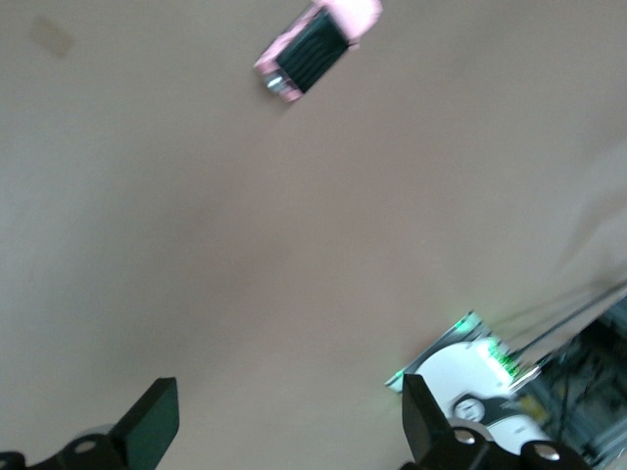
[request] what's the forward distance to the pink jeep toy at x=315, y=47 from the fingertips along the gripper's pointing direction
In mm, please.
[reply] About 237 mm
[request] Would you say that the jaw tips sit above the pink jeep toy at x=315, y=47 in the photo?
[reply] No
